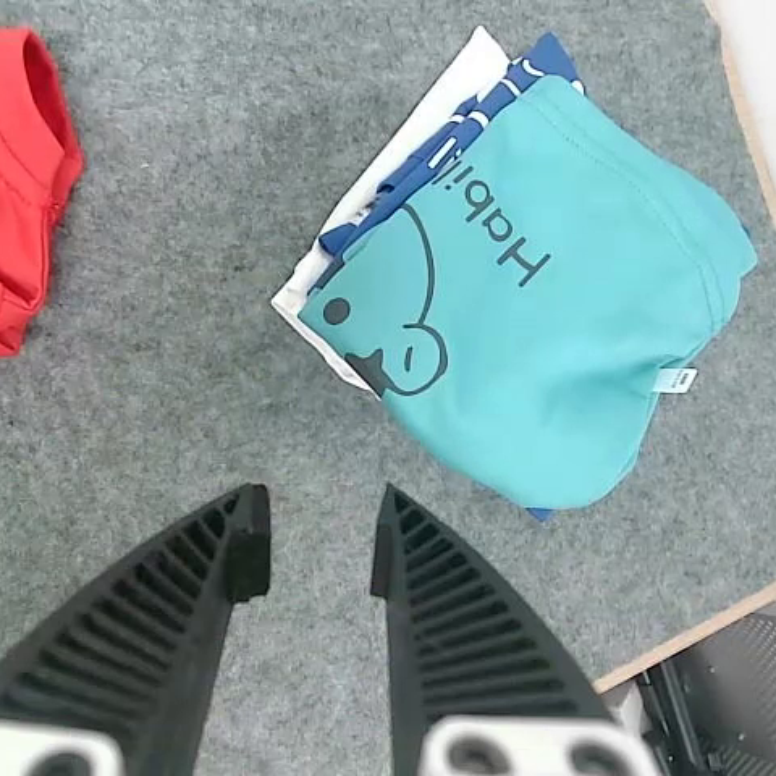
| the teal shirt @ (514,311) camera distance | 29.7 centimetres |
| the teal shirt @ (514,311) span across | 13.0 centimetres |
